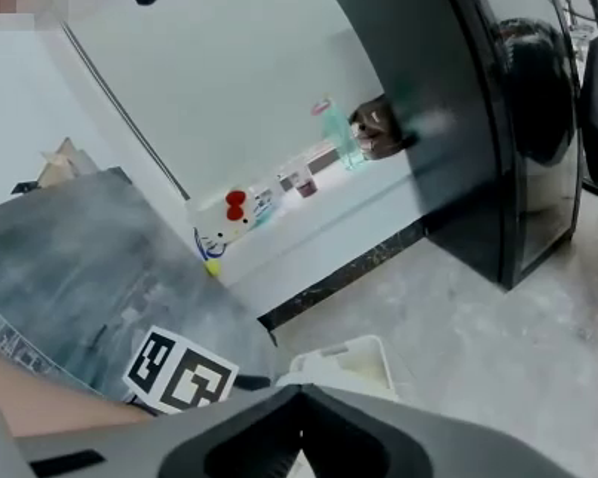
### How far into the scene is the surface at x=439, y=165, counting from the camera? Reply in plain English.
Estimated at 59.7 cm.

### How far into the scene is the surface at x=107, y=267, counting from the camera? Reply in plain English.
Estimated at 33.6 cm.

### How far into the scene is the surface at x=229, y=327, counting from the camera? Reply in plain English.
Estimated at 60.7 cm.

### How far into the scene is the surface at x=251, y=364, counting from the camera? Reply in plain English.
Estimated at 58.2 cm.

